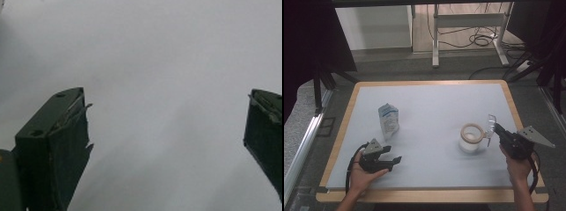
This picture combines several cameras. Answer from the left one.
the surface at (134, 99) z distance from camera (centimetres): 15.0
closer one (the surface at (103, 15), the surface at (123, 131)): surface at (123, 131)
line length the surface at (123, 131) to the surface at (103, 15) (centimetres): 9.2
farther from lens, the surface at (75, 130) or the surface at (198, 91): surface at (198, 91)
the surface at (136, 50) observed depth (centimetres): 17.2
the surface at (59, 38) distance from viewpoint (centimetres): 17.2
